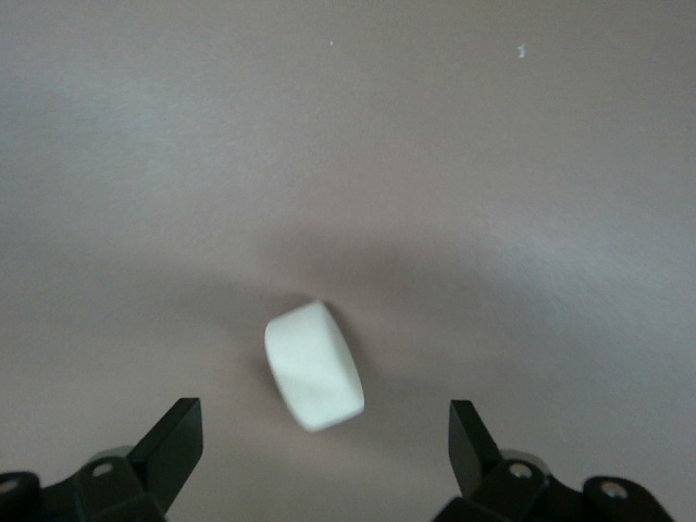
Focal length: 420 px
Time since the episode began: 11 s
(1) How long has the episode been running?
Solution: 11 seconds
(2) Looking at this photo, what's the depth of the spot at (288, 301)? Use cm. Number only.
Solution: 23.4
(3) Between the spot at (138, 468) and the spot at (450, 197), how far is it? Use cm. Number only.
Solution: 18.8
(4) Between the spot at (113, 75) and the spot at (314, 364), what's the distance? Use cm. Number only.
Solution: 17.8
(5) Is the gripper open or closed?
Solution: Open
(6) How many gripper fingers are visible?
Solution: There are two gripper fingers visible.
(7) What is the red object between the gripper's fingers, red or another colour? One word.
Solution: White
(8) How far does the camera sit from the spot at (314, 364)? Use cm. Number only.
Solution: 20.8
